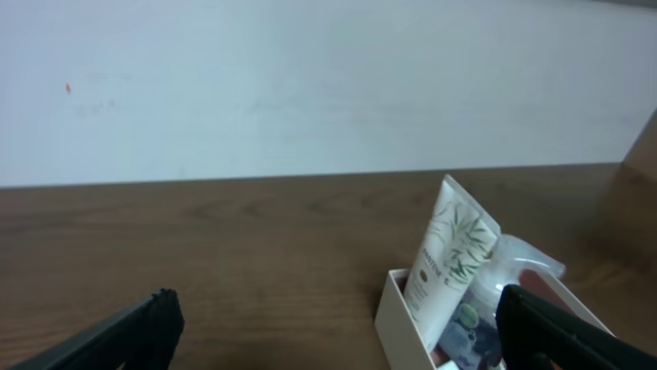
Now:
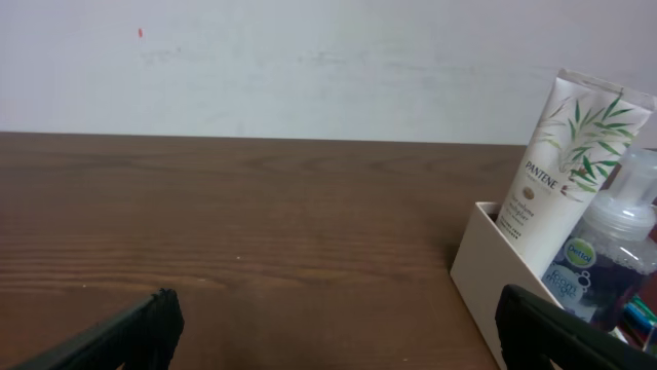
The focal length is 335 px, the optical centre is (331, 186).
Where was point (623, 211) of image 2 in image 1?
[496, 286]
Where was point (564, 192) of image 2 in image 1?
[446, 283]
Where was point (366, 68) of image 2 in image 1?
[303, 111]
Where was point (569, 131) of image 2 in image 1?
[450, 230]
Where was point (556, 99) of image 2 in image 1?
[443, 200]
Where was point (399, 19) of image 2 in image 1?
[331, 66]
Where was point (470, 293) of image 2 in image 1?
[388, 345]
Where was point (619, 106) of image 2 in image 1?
[479, 224]
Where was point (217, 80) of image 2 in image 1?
[155, 129]
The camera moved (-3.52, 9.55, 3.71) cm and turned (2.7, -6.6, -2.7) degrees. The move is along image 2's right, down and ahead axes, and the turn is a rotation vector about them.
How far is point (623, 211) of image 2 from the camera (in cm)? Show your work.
Same point in image 1: (496, 286)
Lens distortion: small
Without the rotation = (496, 286) rotated by (-2.7, 6.6, 2.7) degrees = (545, 320)
Disparity in y = 320 - 211 = 109 px
Pixels from centre = 320 - 186 = 134 px
Depth = (focal length · move down - pixels from centre · move ahead) / disparity = (335 · 9.55 - 134 · 3.71) / 109 = (3199.25 - 497.14) / 109 = 2702.11 / 109 = 24.8 cm
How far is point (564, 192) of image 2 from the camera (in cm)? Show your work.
Same point in image 1: (446, 283)
Lens distortion: small
Without the rotation = (446, 283) rotated by (-2.7, 6.6, 2.7) degrees = (488, 312)
Disparity in y = 312 - 192 = 120 px
Pixels from centre = 312 - 186 = 126 px
Depth = (focal length · move down - pixels from centre · move ahead) / disparity = (335 · 9.55 - 126 · 3.71) / 120 = (3199.25 - 467.46) / 120 = 2731.79 / 120 = 22.8 cm
